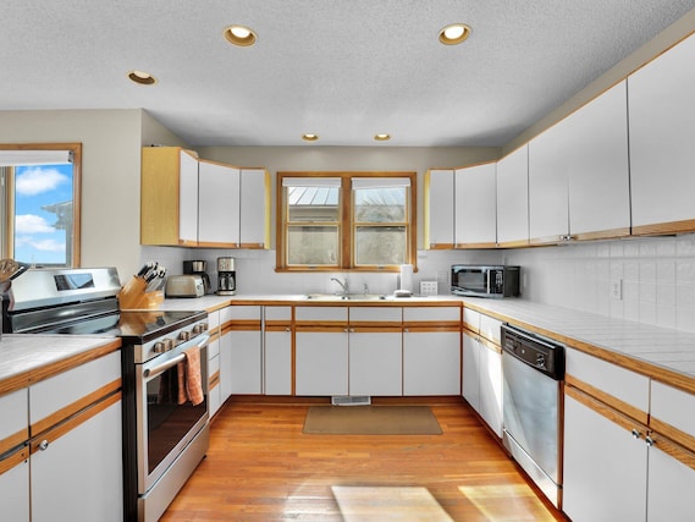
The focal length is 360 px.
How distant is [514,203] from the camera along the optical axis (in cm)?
278

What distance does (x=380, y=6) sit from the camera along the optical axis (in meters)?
1.68

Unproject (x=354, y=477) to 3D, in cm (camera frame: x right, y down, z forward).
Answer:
(4, 124, 206)

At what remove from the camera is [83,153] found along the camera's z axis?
9.33 feet

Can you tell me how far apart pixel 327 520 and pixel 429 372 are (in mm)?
1535

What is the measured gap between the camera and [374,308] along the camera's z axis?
9.93 feet

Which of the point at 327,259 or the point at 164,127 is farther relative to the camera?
the point at 327,259

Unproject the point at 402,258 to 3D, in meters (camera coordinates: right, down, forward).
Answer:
(0.58, -0.03, 3.76)

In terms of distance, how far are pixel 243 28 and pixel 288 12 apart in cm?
28

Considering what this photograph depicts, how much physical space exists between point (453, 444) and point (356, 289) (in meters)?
1.71

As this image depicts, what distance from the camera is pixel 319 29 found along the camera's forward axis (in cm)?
185

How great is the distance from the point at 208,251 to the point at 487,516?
10.4ft

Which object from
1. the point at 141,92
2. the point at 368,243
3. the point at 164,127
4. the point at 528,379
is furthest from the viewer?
the point at 368,243

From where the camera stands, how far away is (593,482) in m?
1.45

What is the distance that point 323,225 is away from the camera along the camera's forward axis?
3.77 m

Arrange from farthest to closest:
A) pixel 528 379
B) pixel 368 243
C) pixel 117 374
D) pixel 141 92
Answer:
pixel 368 243 > pixel 141 92 > pixel 528 379 > pixel 117 374

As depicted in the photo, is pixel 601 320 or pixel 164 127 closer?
pixel 601 320

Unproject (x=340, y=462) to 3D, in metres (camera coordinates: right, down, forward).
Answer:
(-0.04, 1.24, 2.21)

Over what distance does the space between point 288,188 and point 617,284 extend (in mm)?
2898

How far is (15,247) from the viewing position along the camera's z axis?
9.64 feet

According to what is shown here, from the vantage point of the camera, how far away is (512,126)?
315cm

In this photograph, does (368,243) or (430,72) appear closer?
(430,72)

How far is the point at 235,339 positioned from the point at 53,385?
1.87 m
